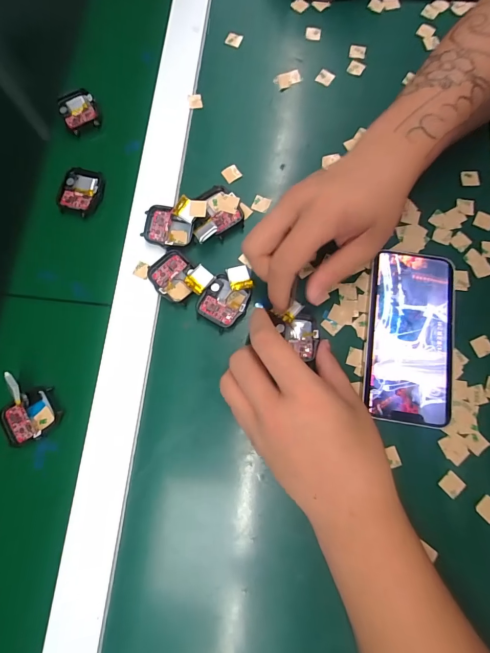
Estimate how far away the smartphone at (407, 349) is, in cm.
28.7
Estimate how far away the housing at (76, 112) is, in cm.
34.0
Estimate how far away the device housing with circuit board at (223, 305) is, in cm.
28.9
